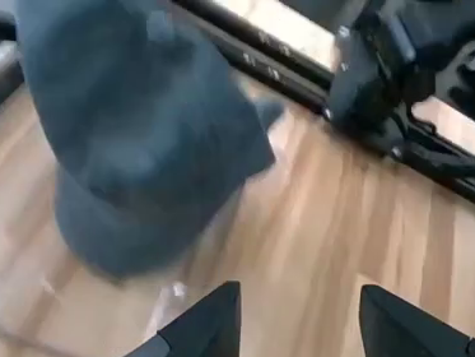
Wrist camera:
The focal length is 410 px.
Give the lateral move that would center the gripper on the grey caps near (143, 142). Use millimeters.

My estimate is 96mm to the left.

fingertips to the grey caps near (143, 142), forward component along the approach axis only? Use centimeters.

Estimated 18.1cm.

